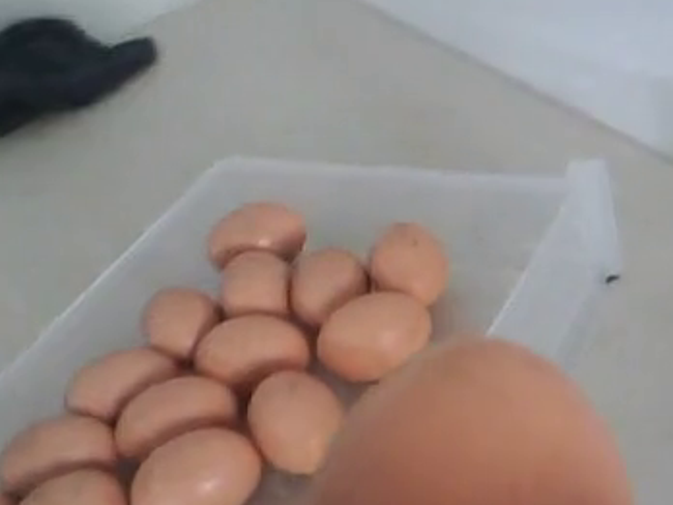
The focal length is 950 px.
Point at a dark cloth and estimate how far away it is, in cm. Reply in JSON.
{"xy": [18, 72], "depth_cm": 77.7}
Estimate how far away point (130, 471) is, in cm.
44.7
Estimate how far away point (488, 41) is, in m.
0.697
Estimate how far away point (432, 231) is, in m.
0.528
